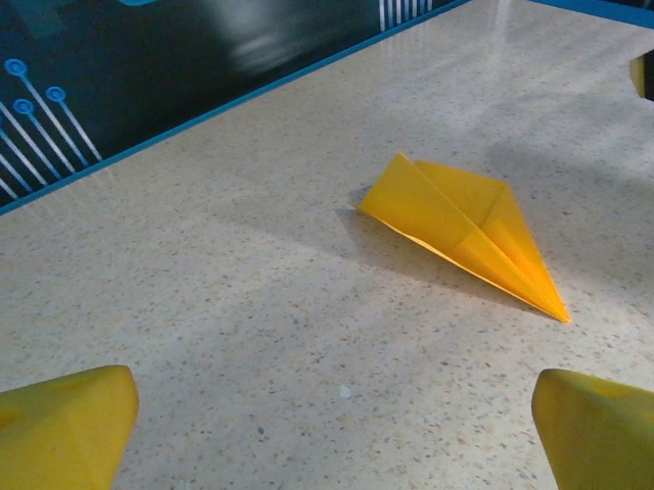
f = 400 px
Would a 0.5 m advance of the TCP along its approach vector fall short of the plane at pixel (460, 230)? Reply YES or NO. NO
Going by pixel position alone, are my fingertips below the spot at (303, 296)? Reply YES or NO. YES.
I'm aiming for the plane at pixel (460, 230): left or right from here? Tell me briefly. Pretty sure it's right.
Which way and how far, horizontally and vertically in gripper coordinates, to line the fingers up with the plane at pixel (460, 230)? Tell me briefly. Move the gripper 0.103 m right and 0.064 m down.
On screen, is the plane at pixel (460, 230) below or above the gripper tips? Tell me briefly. In the photo, the plane at pixel (460, 230) is above the gripper tips.
